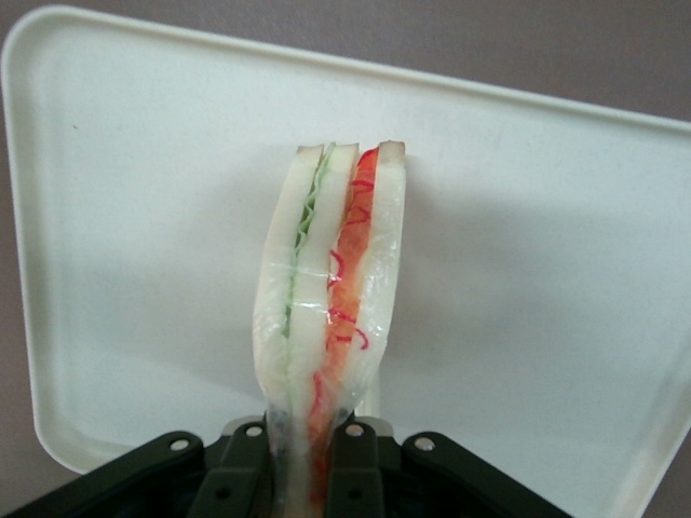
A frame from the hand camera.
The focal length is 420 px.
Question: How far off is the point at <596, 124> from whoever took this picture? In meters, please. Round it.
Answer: 0.19

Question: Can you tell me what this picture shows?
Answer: A black gripper is holding a wrapped item that looks like a sandwich with green and orange-red fillings, above a cream tray on a grey-brown surface.

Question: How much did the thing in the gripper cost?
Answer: Can't tell from the photo.

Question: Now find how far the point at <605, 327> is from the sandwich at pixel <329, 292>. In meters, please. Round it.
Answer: 0.17

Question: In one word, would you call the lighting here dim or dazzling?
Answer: Dim

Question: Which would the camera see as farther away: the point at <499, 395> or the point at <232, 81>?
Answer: point at <499, 395>

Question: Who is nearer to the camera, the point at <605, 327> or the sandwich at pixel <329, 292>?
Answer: sandwich at pixel <329, 292>

